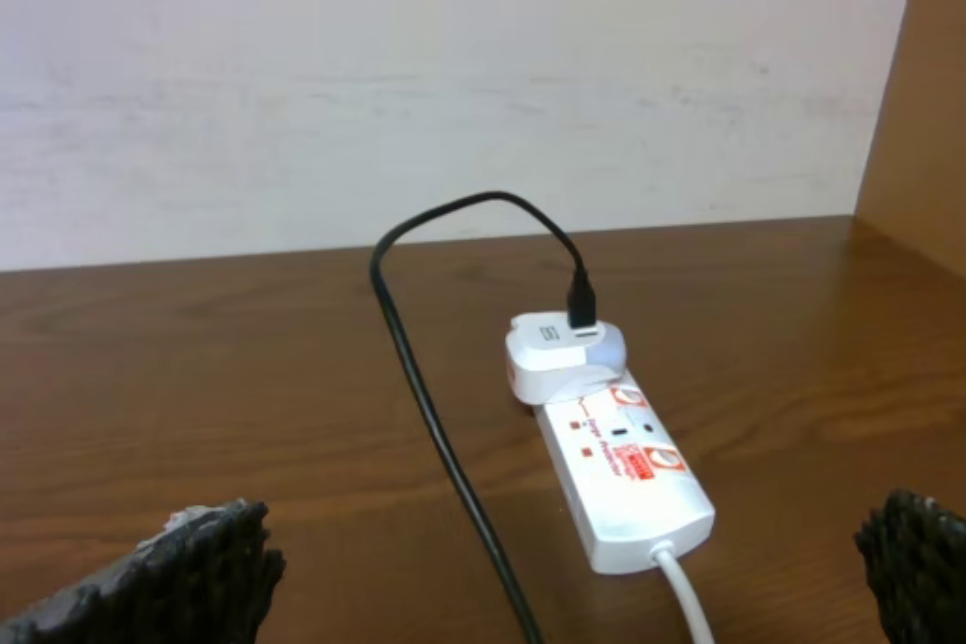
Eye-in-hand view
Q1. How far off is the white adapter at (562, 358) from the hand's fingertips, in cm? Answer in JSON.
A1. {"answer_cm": 25.5}

